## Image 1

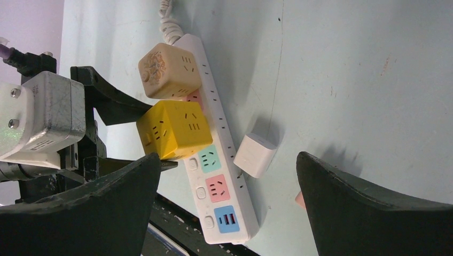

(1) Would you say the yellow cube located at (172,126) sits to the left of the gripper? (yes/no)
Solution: Yes.
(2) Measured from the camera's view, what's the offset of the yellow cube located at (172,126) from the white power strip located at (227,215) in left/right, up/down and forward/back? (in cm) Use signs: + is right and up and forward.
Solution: (-5.9, 11.8, -5.7)
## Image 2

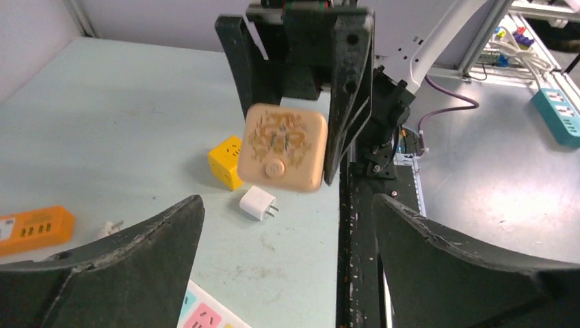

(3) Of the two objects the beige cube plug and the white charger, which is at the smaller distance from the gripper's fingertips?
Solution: beige cube plug
